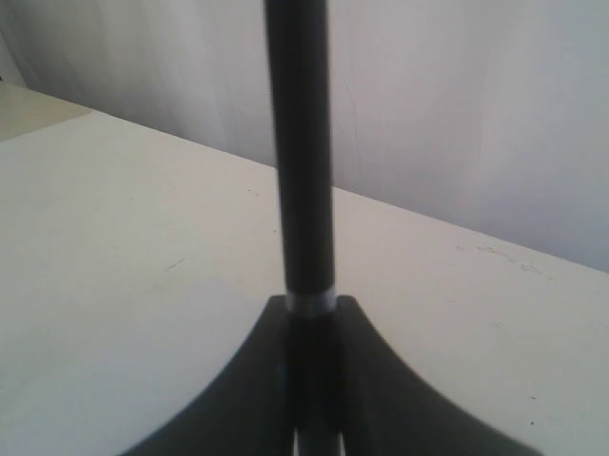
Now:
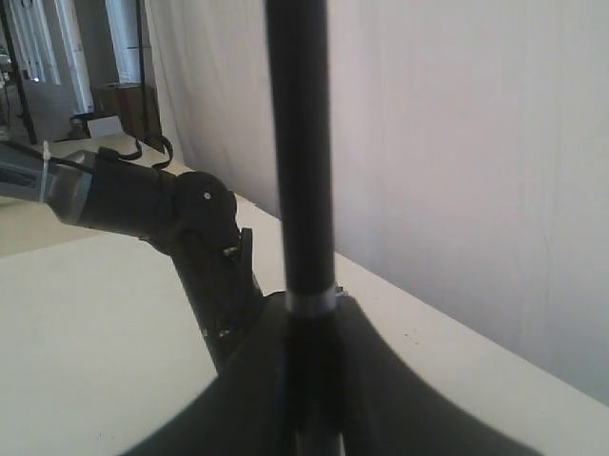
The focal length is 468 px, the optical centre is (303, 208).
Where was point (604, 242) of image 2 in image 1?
[387, 81]
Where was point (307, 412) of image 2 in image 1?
on the gripper
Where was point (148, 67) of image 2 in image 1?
out of view
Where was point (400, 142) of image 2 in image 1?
[228, 22]
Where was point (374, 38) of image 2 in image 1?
out of view
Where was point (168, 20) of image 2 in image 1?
out of view
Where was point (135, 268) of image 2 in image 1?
out of view
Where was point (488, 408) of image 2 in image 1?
hidden
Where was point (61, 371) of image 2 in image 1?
out of view
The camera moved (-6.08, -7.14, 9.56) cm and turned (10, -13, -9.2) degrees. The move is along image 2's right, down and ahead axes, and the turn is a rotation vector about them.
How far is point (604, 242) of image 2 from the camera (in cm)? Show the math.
Same point in image 1: (387, 81)
Lens distortion: small
Without the rotation = (387, 81) rotated by (-10, 13, 9.2) degrees = (513, 184)
Shift in x = 513 − 604 = -91 px
Pixels from centre = 513 − 303 = 210 px
Depth = (focal length × move right − pixels from centre × move ahead) ÷ shift = (468 × (-6.08) − 210 × 9.56) ÷ (-91) = (-2845.44 − 2007.6) ÷ (-91) = -4853.04 ÷ (-91) = 53.3 cm
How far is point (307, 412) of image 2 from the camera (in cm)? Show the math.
Same point in image 1: it moves with the camera, so can't triangulate
Depth ≈ 9.3 cm
